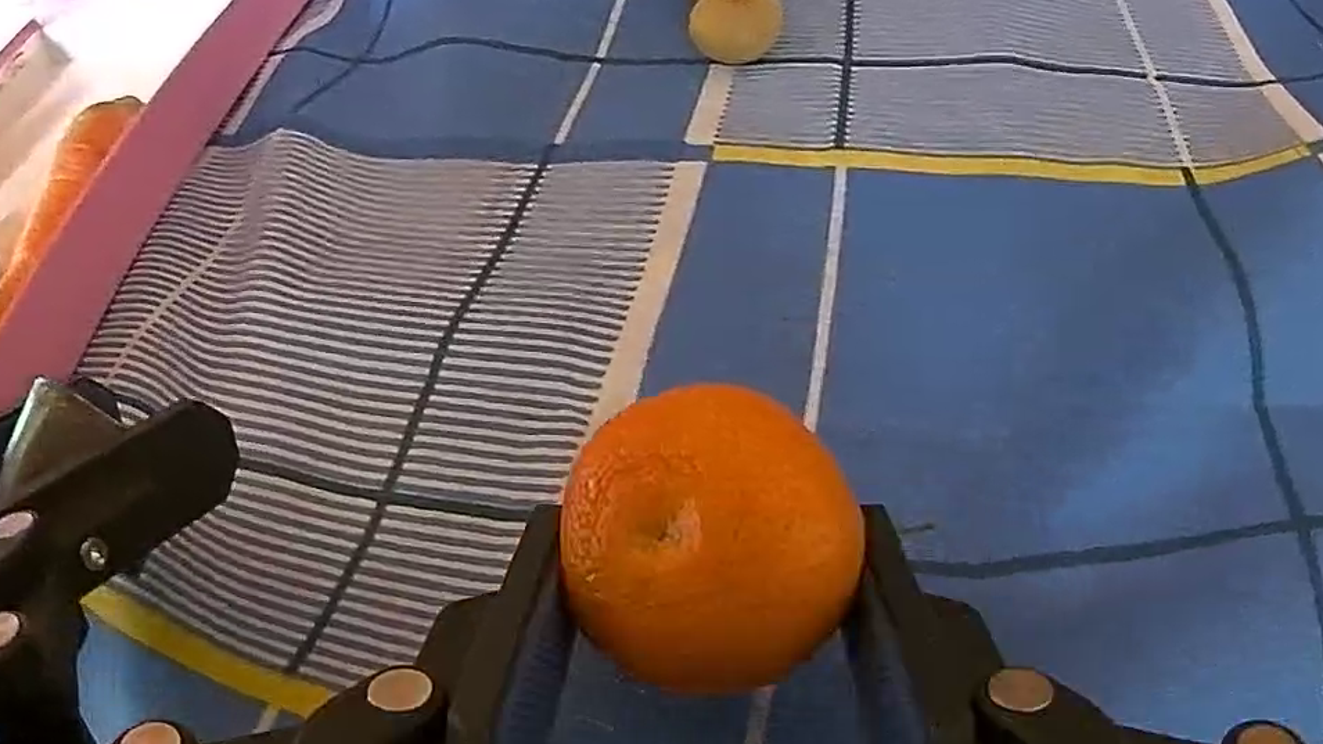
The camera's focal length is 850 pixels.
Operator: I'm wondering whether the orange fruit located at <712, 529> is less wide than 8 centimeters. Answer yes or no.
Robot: Yes.
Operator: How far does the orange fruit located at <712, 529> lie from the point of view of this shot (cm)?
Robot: Seen from the camera, the orange fruit located at <712, 529> lies at a depth of 9.4 centimeters.
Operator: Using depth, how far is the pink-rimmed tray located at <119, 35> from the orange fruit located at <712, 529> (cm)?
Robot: The actual distance between the pink-rimmed tray located at <119, 35> and the orange fruit located at <712, 529> is close to 39.1 centimeters.
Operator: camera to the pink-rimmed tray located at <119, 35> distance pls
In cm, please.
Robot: From the lens, the pink-rimmed tray located at <119, 35> is about 32.2 centimeters away.
